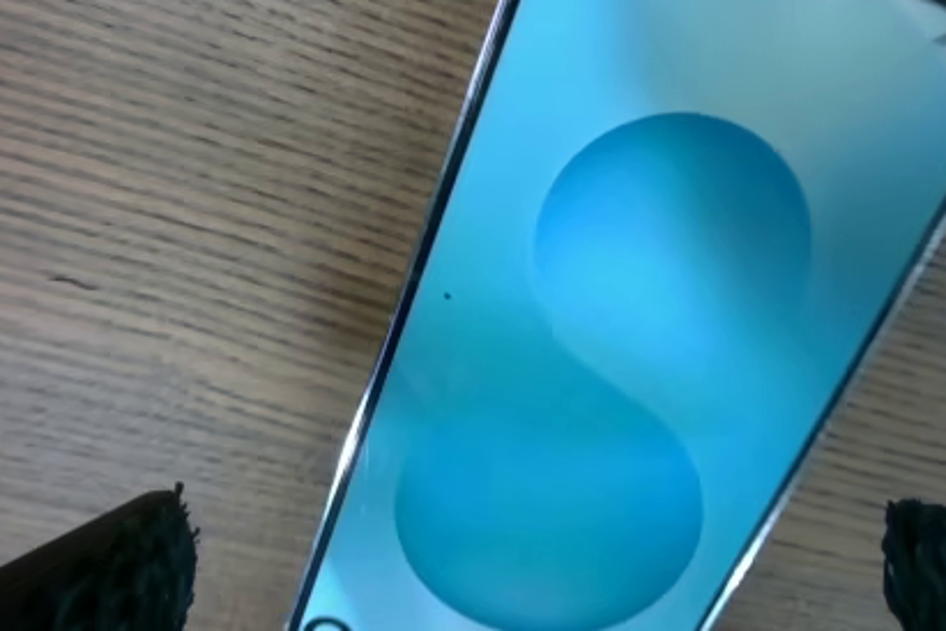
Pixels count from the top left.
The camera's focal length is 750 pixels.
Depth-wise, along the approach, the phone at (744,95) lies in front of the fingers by 3.2 centimetres.
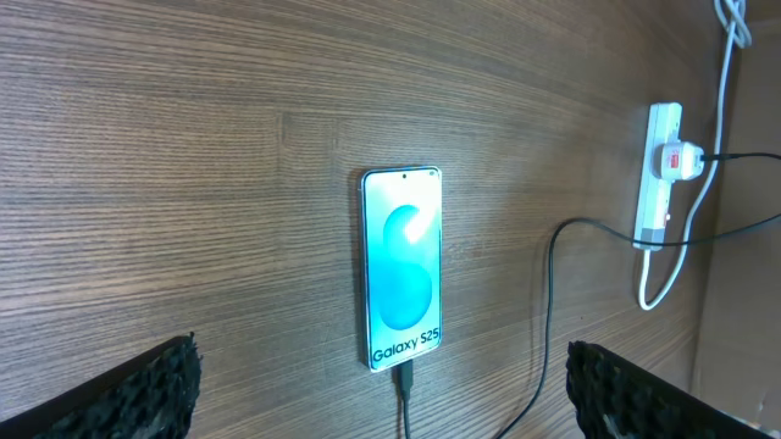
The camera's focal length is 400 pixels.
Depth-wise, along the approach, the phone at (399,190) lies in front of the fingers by 18.6 centimetres.
